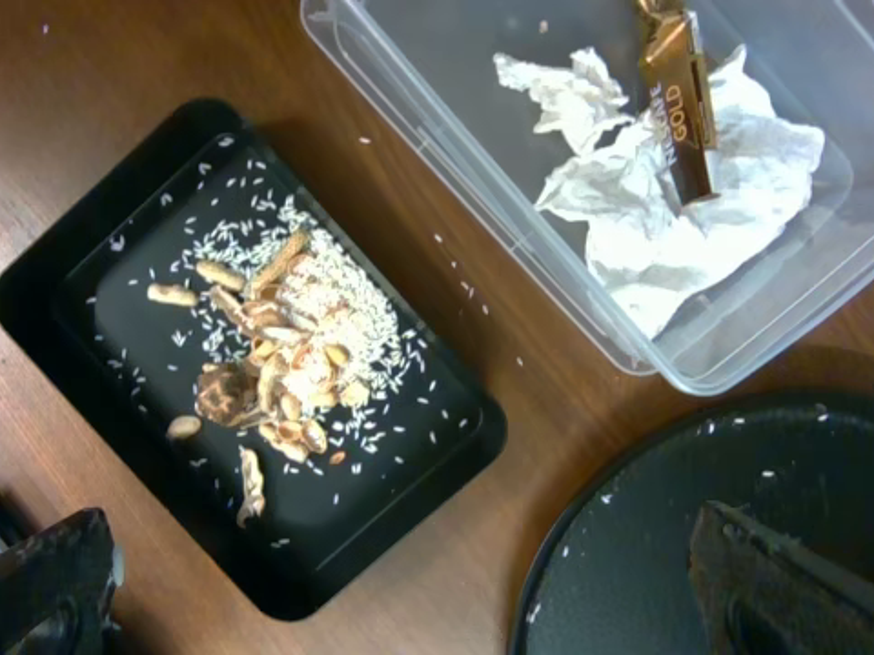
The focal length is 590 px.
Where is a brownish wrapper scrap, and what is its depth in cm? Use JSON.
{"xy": [674, 73], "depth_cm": 33.2}
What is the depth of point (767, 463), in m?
0.38
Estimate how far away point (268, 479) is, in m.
0.38
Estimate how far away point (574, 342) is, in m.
0.38
